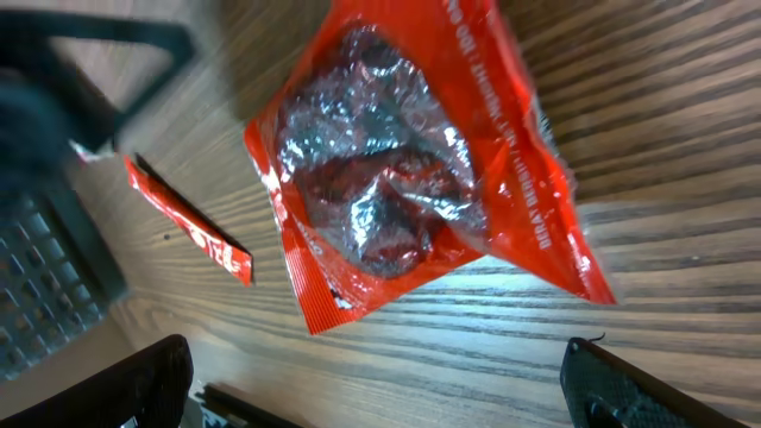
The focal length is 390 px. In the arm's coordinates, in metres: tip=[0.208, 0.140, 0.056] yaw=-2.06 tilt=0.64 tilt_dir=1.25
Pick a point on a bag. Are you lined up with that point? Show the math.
Bag: at (404, 178)
Where the gripper would land if lowered vertically: (462, 261)
Gap right in the picture ~ -0.016 m
Gap up in the picture ~ 0.030 m
Picture right, in the arm's axes = (cos(yaw), sin(yaw)) = (cos(-2.06), sin(-2.06)) = (-0.470, -0.883)
Picture up, in the arm's axes = (-sin(yaw), cos(yaw)) = (0.883, -0.470)
Move = gap right * picture right + gap up * picture up = -0.016 * (-0.470, -0.883) + 0.030 * (0.883, -0.470) = (0.034, 0.000) m
Goal = tip + move = (0.208, 0.140) + (0.034, 0.000) = (0.242, 0.140) m
Length of the move = sqrt(0.034**2 + 0.000**2) = 0.034 m
Lined up (within 0.02 m)? 0.034 >= 0.02, so no
